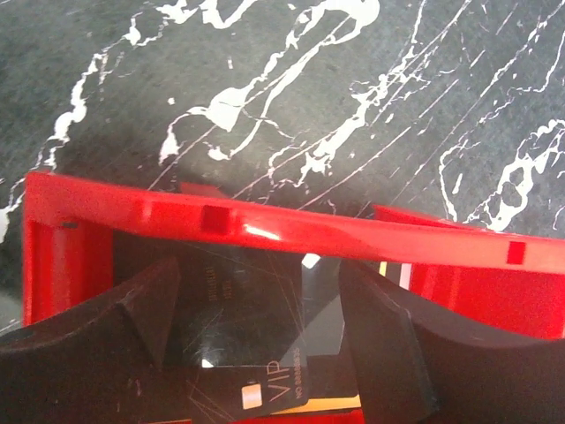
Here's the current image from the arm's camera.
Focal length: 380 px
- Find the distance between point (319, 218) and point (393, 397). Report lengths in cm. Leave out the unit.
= 4.7
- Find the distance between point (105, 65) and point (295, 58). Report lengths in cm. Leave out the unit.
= 7.9
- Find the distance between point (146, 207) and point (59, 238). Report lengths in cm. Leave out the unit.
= 5.2
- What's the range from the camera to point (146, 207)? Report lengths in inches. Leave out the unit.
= 3.5
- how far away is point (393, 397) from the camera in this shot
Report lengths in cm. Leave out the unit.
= 9.4
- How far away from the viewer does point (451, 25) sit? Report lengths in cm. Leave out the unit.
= 18.8
